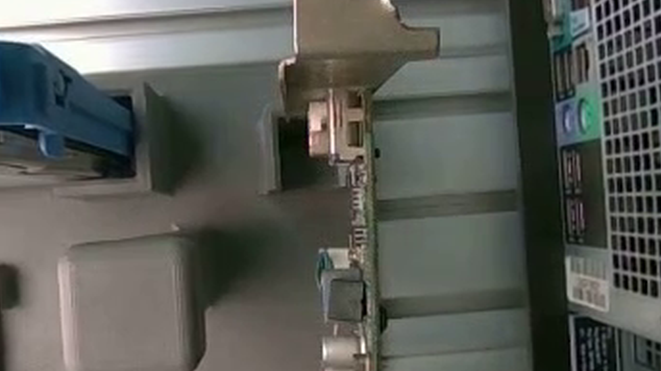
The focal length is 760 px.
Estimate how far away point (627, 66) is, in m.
0.226
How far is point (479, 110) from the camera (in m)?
0.302
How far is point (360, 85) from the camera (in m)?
0.144
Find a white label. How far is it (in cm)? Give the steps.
Pixel: (585, 272)
Endpoints: (587, 258), (587, 306)
Apparent span = 306 - 258 = 48 px
Actual span ≈ 1.8 cm
Depth = focal length × actual span / apparent span = 760 × 1.8 / 48 = 28.5 cm
